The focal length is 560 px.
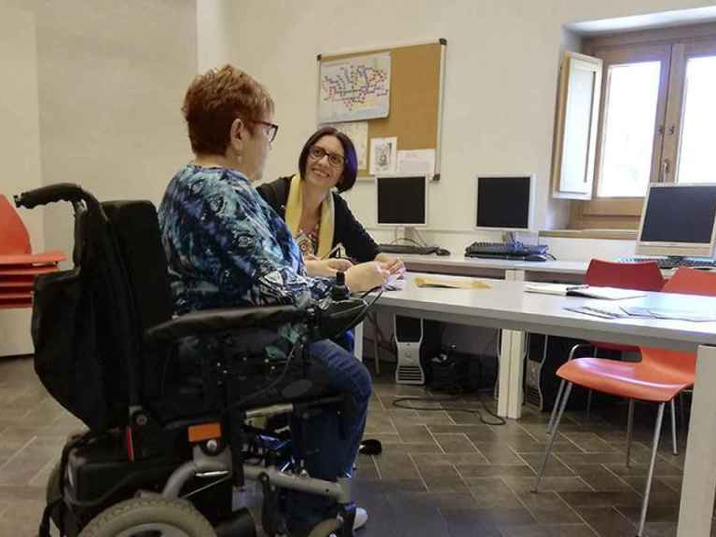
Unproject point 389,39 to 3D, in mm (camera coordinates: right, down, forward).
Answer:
(224, -1623, 3994)

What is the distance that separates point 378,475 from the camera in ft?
7.04

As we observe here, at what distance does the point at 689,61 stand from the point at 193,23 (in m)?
3.48

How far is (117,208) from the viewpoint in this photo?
1.07 m

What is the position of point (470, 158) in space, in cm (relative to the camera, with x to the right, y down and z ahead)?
(75, -73, 371)

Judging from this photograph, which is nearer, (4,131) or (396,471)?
(396,471)

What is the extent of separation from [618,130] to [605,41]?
55cm

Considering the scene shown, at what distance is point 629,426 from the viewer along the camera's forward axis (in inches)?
85.4

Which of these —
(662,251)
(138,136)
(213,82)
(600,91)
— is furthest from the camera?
(138,136)

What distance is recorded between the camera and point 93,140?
409cm

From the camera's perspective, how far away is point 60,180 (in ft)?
13.1

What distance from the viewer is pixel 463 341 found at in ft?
12.5

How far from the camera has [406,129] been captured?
13.0 feet

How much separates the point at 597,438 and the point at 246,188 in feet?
6.96

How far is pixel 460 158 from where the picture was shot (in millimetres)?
3748

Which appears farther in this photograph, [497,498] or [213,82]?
[497,498]

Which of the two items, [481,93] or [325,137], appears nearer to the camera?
[325,137]

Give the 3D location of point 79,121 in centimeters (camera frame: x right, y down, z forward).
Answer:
(-195, -103, 405)

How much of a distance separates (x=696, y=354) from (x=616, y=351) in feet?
6.58

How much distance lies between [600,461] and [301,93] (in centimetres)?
339

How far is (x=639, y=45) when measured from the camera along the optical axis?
11.1ft

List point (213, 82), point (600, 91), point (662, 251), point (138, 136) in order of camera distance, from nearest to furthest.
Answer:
point (213, 82) → point (662, 251) → point (600, 91) → point (138, 136)

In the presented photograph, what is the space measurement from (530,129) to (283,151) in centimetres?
199
